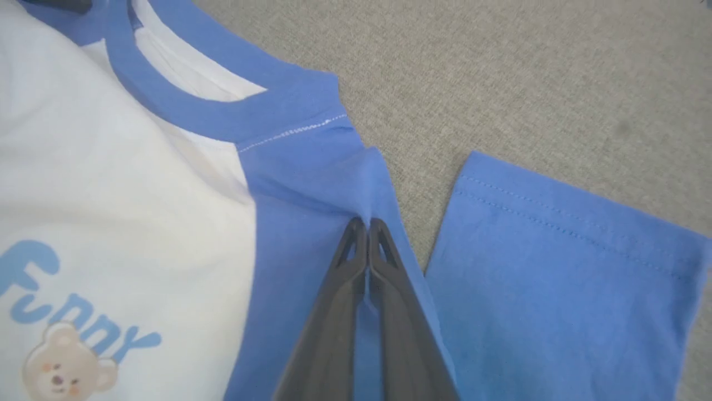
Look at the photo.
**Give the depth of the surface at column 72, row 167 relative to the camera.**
around 5.1 inches

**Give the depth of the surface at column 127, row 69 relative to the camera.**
around 5.9 inches

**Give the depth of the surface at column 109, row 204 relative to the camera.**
around 5.1 inches

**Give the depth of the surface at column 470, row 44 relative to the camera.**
around 5.4 inches

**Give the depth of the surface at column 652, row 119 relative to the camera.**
around 4.9 inches

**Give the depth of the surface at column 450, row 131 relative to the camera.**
around 5.0 inches

